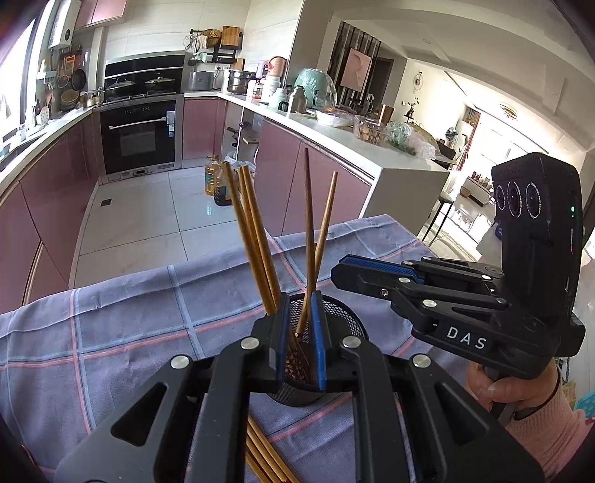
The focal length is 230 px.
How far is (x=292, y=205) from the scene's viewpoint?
1.066 meters

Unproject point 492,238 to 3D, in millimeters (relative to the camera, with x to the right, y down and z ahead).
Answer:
(3101, -34, 2716)

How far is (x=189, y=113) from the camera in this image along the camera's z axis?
1.677 meters

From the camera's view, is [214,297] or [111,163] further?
[111,163]

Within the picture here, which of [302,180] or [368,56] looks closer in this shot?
[302,180]

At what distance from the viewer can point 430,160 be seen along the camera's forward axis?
979 mm

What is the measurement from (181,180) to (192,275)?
1.921 m

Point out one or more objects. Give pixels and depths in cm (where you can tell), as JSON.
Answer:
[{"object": "black mesh holder", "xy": [349, 317]}, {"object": "checked cloth", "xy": [130, 323], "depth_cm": 20.4}]

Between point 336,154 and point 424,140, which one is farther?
point 424,140

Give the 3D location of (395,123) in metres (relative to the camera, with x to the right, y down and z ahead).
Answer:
(0.450, -0.551, 0.911)

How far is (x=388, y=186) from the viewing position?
2.196ft

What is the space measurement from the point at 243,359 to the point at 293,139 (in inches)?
39.03

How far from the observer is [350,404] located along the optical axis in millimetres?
199

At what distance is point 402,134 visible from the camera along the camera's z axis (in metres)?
0.900

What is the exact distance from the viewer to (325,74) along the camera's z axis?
4.181 feet

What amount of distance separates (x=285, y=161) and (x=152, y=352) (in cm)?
98.5

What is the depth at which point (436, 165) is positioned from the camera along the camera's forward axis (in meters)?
0.909

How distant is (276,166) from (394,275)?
1.082m
